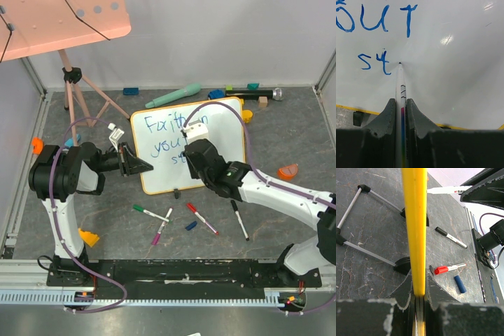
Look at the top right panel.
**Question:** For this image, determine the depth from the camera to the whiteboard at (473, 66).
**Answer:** 7.3 inches

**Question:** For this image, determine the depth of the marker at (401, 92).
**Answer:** 5.6 inches

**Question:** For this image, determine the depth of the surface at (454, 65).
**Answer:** 7.2 inches

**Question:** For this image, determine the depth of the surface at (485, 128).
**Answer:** 10.6 inches

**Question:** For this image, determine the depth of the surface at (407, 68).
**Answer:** 7.4 inches

